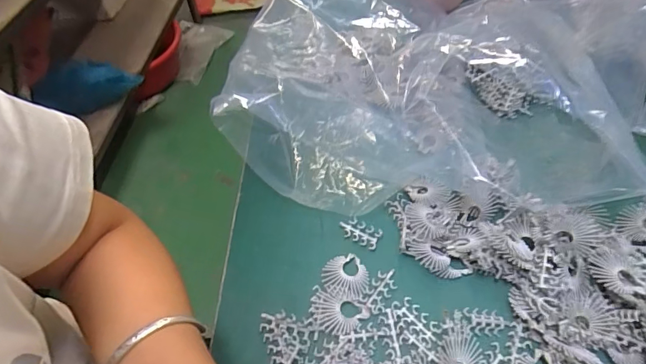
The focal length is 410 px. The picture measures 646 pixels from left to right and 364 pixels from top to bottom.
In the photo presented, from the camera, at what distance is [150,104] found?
1.49m

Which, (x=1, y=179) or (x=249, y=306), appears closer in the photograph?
(x=1, y=179)

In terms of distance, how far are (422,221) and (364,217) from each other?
0.06m

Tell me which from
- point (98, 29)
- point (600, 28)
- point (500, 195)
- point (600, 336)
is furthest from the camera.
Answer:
point (98, 29)

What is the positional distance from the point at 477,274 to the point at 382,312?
9.5 centimetres

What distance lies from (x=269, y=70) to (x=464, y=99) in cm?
22.3

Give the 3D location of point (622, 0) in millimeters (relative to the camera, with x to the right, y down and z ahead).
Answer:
(347, -209, 434)

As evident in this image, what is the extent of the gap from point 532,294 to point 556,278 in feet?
0.08

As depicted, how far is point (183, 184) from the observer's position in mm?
1373

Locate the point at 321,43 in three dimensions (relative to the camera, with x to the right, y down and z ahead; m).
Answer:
(-0.001, -0.160, 0.465)

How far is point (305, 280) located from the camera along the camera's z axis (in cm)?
36.0

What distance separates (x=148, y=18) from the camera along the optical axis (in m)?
1.46

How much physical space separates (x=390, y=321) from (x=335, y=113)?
0.777 ft

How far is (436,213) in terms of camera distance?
38.1cm

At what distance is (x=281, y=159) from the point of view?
416 millimetres

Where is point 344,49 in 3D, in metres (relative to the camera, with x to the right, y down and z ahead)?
(0.027, -0.165, 0.500)

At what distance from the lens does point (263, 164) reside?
0.40 m

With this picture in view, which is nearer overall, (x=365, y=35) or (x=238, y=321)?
(x=238, y=321)

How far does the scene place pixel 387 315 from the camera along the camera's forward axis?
0.34 m

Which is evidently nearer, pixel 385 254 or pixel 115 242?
pixel 115 242

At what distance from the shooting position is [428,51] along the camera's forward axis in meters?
0.43

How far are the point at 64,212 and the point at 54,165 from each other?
2.9cm

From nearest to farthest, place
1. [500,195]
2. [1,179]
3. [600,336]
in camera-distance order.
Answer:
[1,179], [600,336], [500,195]
